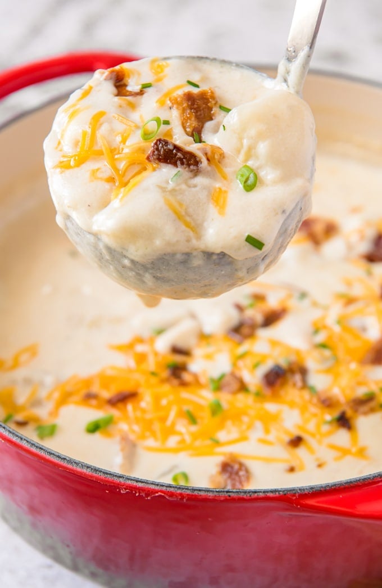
distance camera to the bacon bit at x=173, y=155: 15.8 inches
the bacon bit at x=173, y=155 measured length: 0.7 inches
